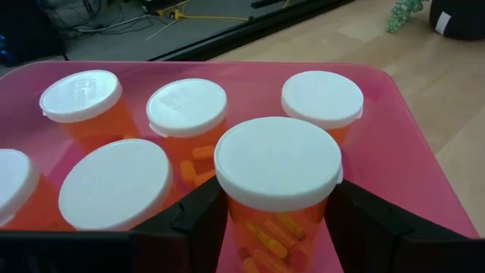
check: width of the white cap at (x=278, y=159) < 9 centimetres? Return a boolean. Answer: true
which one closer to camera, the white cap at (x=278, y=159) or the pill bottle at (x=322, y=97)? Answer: Looks like the white cap.
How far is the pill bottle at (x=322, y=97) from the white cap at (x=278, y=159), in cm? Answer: It's about 5.7 centimetres.
